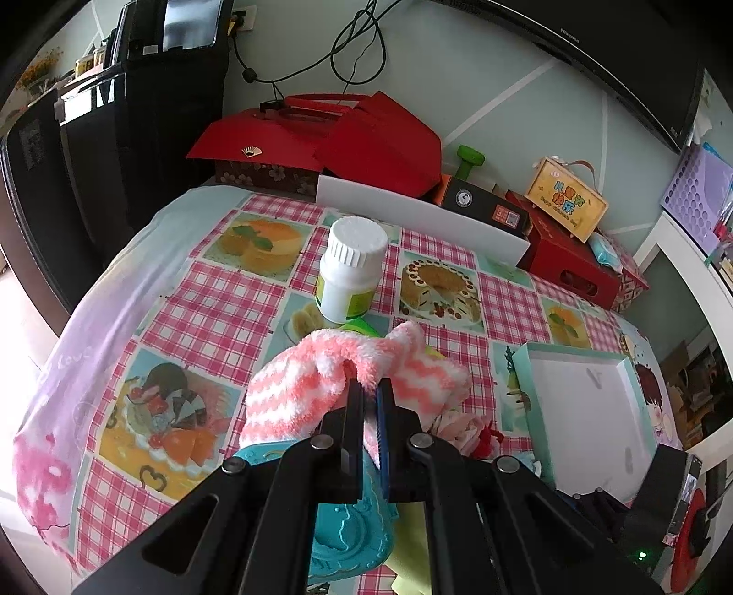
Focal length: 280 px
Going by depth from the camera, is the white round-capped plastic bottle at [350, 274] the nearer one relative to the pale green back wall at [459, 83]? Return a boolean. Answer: True
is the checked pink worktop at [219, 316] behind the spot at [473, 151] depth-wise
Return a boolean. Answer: False
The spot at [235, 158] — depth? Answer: Approximately 43.4 centimeters.
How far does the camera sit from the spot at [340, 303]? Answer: Around 26.1 centimeters.
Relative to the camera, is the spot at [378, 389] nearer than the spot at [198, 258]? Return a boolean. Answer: True
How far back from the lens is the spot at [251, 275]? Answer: Close to 30.0 centimeters.
